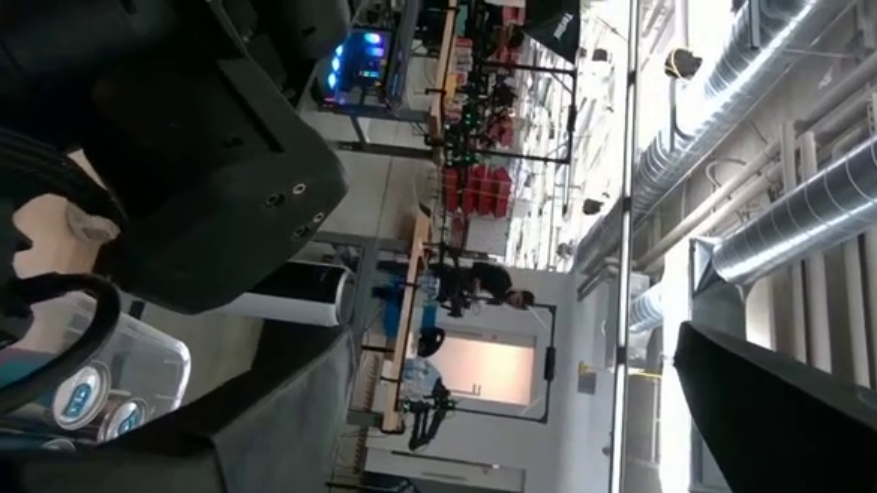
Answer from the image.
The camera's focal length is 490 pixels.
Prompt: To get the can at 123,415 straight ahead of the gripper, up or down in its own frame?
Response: It's down in the gripper's frame.

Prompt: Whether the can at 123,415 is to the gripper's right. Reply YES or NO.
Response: NO.

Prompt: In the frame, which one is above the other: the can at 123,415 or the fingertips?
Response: In the frame, the fingertips are above the can at 123,415.

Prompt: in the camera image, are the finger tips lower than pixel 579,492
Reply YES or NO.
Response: NO.

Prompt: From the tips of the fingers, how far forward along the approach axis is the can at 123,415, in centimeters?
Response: Close to 24.7 cm.

